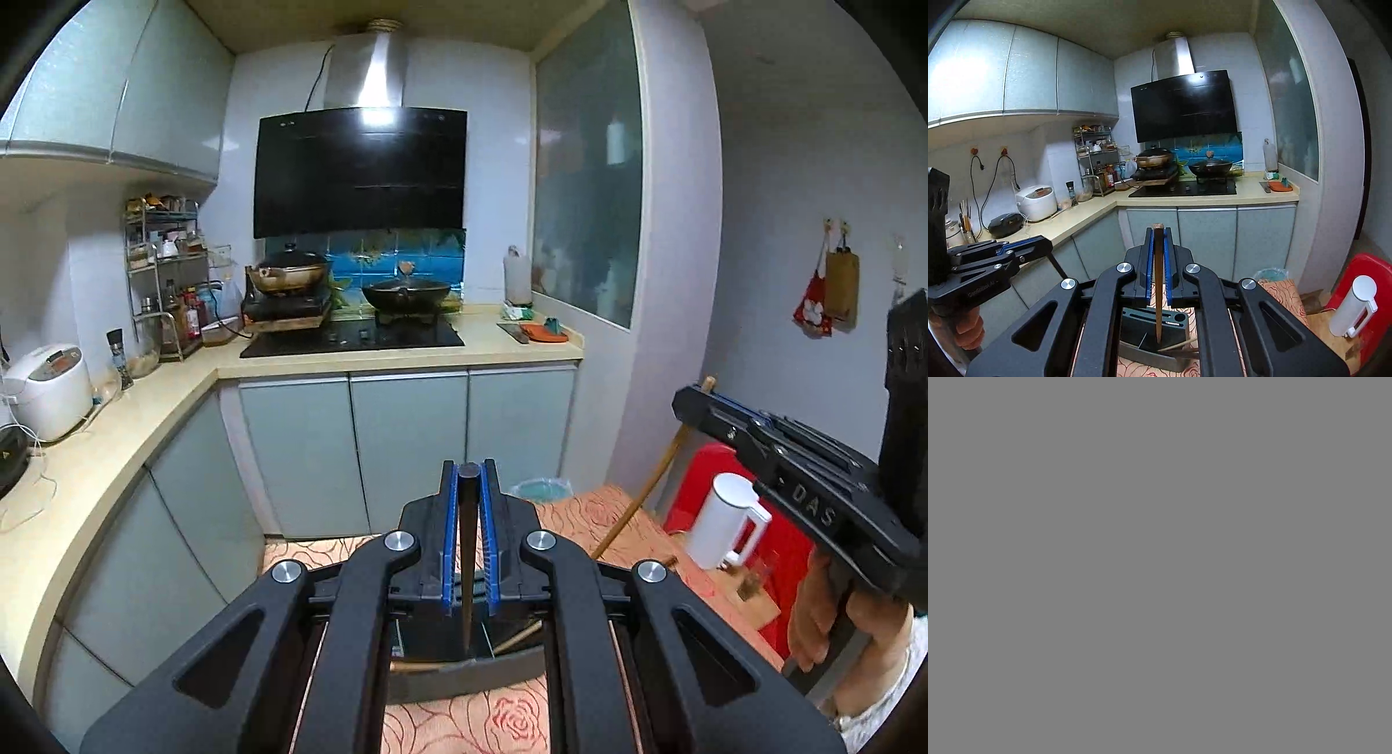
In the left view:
Q: Pixel (x=548, y=257) — depth?
A: It's about 54.2 inches away.
Q: Pixel (x=338, y=313) — depth?
A: 55.4 inches, roughly.
Q: Find the distance between pixel (x=237, y=167) and the camera.
A: Roughly 43.1 inches from the viewpoint.
Q: Tell me the distance between the camera and the table near (x=586, y=511).
A: That's 23.5 inches.
Q: Assess if pixel (x=685, y=142) is at a larger distance from the camera than the spice rack near (x=165, y=272).
A: Nope
Q: For this image, determine the depth of the black hood near (x=361, y=167).
A: I'd say 45.2 inches.
Q: How far does the camera sit from the white kettle near (x=724, y=522)?
A: The depth is 24.6 inches.
Q: Camera distance of pixel (x=296, y=282)?
A: It's roughly 41.5 inches from the lens.
